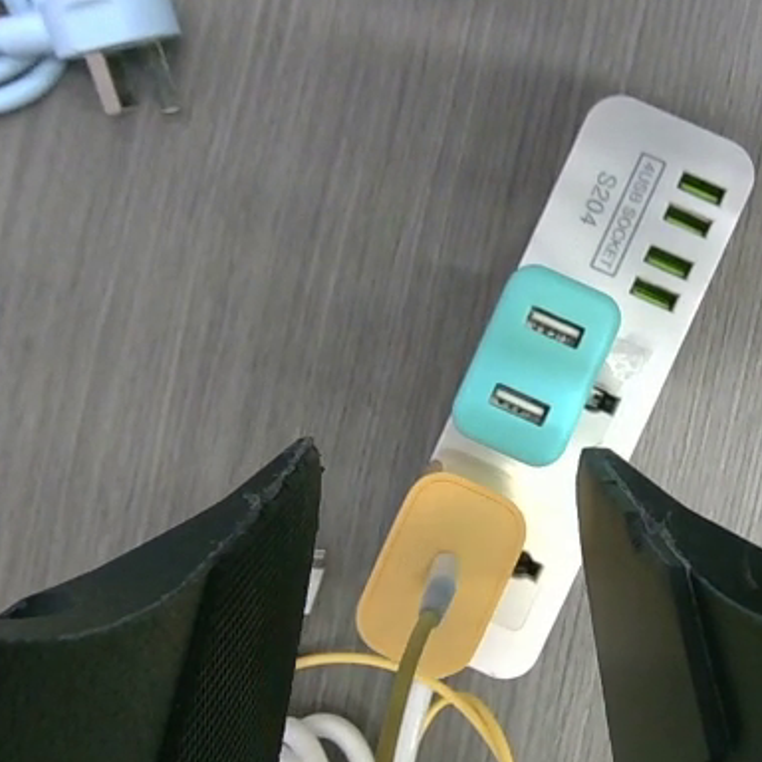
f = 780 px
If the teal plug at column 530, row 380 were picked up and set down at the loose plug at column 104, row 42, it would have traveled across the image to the left.
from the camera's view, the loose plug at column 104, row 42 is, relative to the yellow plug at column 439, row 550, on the left.
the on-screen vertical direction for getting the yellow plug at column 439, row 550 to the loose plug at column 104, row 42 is up
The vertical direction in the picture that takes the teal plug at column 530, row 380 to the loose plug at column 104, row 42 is up.
